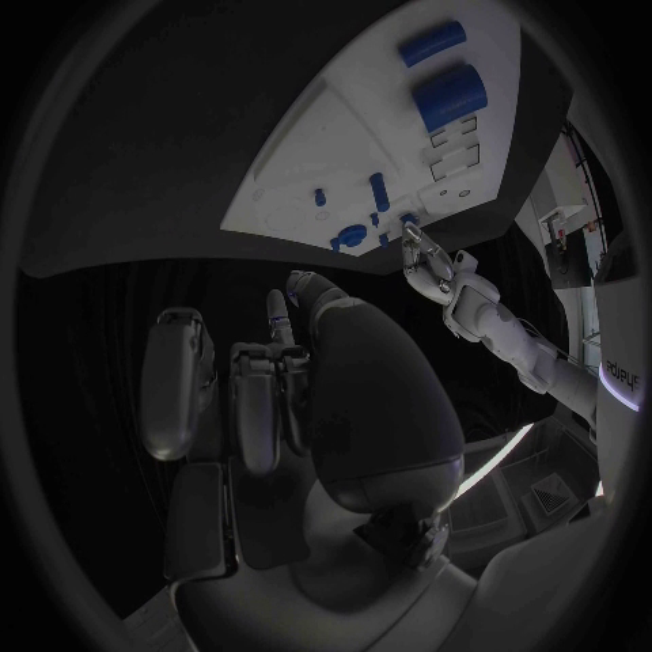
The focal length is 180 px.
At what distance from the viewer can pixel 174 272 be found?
65.9cm

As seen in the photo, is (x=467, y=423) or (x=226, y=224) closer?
(x=226, y=224)

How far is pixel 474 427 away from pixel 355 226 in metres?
1.490

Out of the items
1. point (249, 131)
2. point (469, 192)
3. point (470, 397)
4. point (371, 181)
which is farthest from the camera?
point (470, 397)

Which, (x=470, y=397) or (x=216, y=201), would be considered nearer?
(x=216, y=201)

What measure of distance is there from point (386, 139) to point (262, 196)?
159 millimetres

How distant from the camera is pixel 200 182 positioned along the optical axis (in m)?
0.158

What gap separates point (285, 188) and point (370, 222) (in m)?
0.210

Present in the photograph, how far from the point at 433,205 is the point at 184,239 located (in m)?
0.450

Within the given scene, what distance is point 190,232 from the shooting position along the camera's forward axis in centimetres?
22.8

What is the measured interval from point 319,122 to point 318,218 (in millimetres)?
172

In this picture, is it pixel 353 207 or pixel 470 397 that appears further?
pixel 470 397

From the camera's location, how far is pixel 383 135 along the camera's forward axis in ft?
0.478

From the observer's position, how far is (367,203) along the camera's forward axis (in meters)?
0.267

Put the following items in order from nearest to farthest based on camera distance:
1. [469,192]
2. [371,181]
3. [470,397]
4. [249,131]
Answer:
[249,131]
[371,181]
[469,192]
[470,397]

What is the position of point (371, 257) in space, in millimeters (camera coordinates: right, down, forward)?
(165, -177, 567)

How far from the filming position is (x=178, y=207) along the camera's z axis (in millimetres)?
173

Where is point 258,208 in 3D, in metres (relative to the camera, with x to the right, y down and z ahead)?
(-0.087, -0.131, 0.228)

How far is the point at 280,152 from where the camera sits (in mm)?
138

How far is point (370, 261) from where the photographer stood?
608 mm

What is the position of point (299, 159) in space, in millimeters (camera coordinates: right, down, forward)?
(-21, -131, 152)

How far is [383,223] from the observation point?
34.9cm

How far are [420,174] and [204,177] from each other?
283 millimetres
